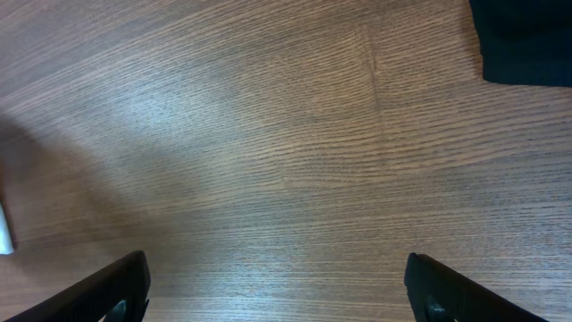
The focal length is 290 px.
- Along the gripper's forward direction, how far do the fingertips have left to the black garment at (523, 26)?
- about 4.1 in
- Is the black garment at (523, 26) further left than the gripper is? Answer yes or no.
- no
